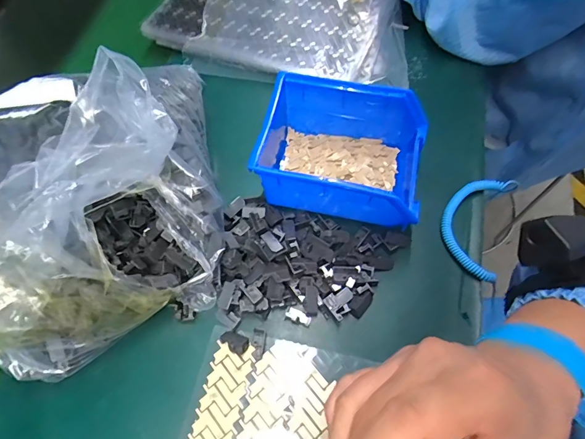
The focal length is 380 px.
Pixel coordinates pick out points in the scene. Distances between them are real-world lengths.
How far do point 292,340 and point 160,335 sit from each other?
0.353 feet

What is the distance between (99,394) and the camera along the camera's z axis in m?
0.29

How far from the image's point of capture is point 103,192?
0.24 metres

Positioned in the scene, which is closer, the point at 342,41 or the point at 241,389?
the point at 241,389

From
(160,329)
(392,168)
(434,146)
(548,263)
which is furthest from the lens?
(434,146)

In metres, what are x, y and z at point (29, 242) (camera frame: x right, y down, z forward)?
(-0.158, 0.014, 0.230)

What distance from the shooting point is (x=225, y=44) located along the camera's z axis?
42.6 centimetres

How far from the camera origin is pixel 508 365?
173 mm

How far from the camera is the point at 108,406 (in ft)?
0.95

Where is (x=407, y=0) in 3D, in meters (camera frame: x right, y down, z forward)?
(0.133, -0.253, 0.440)

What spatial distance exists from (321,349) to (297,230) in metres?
0.10

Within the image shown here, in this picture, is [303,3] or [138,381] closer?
[138,381]

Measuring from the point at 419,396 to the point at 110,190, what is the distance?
21.1 cm

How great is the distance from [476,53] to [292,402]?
420 millimetres

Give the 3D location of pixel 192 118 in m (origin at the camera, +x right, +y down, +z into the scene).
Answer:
(-0.090, -0.090, 0.341)

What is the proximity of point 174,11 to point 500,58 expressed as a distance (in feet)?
1.27

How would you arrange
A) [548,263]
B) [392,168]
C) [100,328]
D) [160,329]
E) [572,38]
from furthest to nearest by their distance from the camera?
[572,38] → [392,168] → [160,329] → [100,328] → [548,263]

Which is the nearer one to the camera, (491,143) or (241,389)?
(241,389)

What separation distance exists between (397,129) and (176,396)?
29.7 centimetres

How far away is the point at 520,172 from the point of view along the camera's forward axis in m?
0.69

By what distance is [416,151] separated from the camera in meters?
0.35

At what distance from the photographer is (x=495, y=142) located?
0.63 m

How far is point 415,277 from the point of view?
330mm
